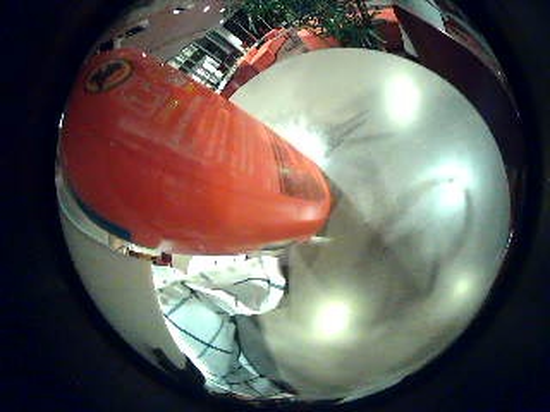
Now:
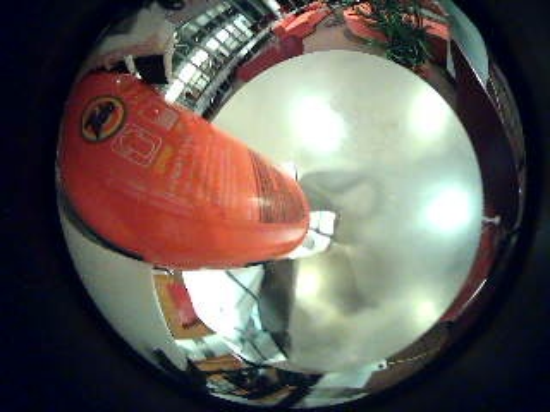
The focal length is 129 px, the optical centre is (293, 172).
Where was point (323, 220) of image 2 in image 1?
[271, 269]
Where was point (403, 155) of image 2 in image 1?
[367, 144]
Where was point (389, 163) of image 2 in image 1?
[349, 164]
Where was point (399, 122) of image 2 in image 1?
[351, 103]
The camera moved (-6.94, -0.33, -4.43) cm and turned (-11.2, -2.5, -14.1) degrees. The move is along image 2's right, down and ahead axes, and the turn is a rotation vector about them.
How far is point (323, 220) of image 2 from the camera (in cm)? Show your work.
Same point in image 1: (271, 269)
Lens distortion: too large to triangulate
Estimated depth ≈ 15.1 cm
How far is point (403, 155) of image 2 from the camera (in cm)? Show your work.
Same point in image 1: (367, 144)
Lens distortion: too large to triangulate
Estimated depth ≈ 13.3 cm
